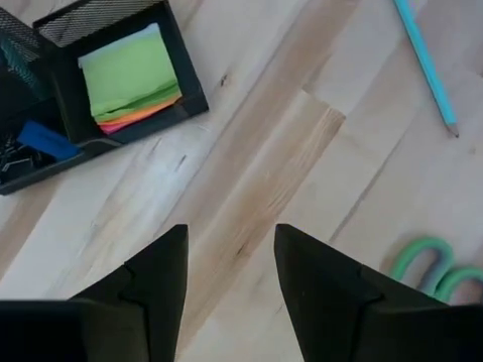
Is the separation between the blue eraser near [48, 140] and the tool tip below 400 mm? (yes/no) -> yes
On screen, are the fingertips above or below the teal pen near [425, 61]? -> below
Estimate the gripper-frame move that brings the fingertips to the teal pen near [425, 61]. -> 165 mm right, 59 mm up, 178 mm forward
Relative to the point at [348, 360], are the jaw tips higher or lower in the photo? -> higher
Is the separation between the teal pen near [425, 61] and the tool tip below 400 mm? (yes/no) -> yes
